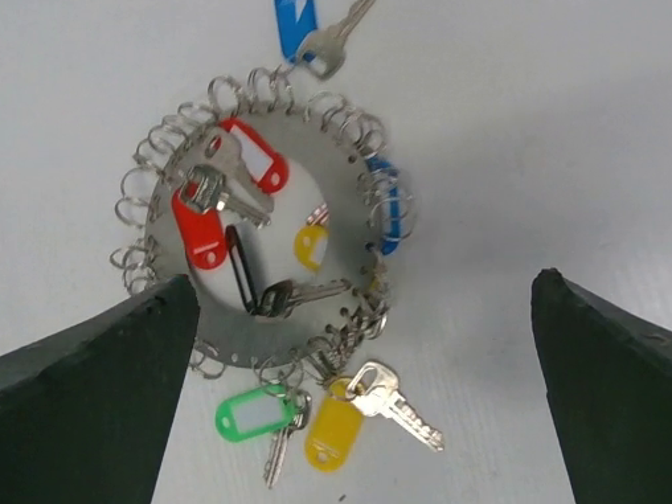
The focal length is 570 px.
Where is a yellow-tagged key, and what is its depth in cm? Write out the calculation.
Position in the image: (336, 422)
Endpoints: (316, 416), (356, 435)
Size in pixels = sqrt((356 - 316)^2 + (435 - 416)^2) = 44 px
Actual size: about 2.1 cm
Distance = focal length * actual size / size in pixels = 570 * 2.1 / 44 = 27.2 cm
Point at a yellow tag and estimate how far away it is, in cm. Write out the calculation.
Position in the image: (310, 244)
Endpoints: (304, 267), (314, 225)
Size in pixels = sqrt((314 - 304)^2 + (267 - 225)^2) = 43 px
Actual size: about 2.2 cm
Distance = focal length * actual size / size in pixels = 570 * 2.2 / 43 = 29.2 cm
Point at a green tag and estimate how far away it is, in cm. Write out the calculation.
Position in the image: (255, 414)
Endpoints: (248, 392), (261, 434)
Size in pixels = sqrt((261 - 248)^2 + (434 - 392)^2) = 44 px
Actual size: about 2.2 cm
Distance = focal length * actual size / size in pixels = 570 * 2.2 / 44 = 28.5 cm
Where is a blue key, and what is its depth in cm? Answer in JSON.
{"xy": [294, 1], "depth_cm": 30.5}
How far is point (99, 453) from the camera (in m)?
0.095
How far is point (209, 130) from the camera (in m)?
0.312
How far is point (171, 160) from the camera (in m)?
0.318
